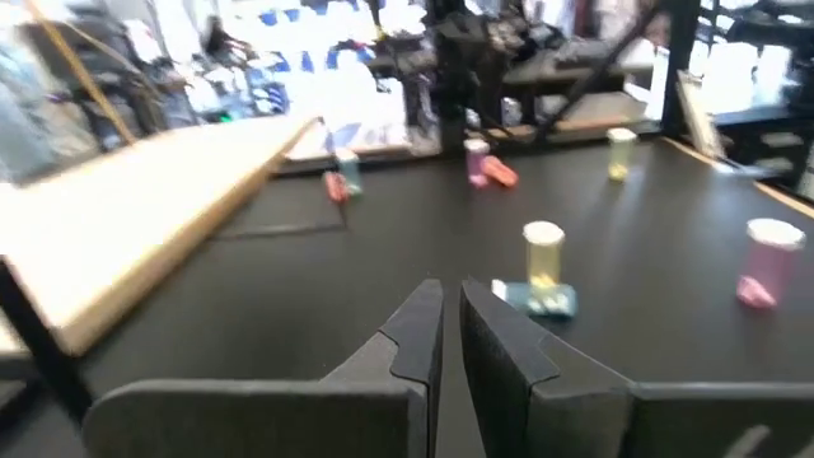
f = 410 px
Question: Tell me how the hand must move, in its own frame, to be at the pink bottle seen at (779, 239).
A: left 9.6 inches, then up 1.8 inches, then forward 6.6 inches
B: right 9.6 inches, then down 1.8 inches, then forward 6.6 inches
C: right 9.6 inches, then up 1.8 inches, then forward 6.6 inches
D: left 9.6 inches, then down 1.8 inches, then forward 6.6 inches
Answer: B

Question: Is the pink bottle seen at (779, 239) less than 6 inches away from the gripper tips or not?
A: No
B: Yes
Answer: A

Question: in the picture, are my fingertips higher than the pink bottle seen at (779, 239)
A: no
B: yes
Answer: A

